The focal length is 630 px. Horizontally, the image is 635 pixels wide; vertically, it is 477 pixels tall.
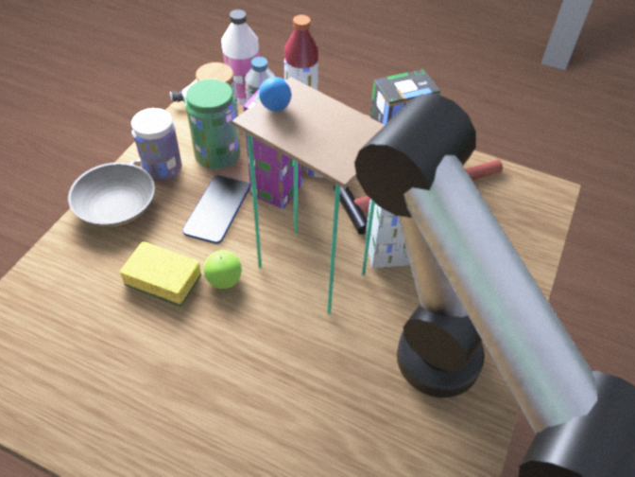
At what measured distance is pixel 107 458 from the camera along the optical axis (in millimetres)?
855

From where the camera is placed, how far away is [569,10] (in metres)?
2.483

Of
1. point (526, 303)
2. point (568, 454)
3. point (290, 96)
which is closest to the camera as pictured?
point (568, 454)

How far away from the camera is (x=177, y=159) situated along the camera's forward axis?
45.69 inches

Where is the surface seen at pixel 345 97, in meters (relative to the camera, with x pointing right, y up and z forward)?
(0.112, 0.560, 2.521)

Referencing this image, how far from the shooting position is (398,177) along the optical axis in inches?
26.34

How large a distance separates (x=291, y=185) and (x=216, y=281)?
23.8 centimetres

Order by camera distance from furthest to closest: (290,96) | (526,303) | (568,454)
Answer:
1. (290,96)
2. (526,303)
3. (568,454)

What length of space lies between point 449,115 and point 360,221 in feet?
1.406

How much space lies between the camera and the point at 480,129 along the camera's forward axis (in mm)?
2424

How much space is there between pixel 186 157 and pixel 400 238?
464mm

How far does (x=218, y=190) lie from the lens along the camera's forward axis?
3.787 ft

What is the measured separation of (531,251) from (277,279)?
1.457 feet

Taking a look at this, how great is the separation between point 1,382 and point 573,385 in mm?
776

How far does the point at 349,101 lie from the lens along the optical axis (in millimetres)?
2506

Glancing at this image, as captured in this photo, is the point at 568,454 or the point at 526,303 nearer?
the point at 568,454

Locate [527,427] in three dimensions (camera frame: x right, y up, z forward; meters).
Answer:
(0.562, -0.503, 1.678)

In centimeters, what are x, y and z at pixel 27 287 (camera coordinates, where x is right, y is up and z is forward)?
(-46.4, -7.8, 102.4)

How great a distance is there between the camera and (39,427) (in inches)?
34.64

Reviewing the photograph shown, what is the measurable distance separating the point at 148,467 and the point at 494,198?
0.745 meters

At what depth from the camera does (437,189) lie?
650mm

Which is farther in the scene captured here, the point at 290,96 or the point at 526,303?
the point at 290,96
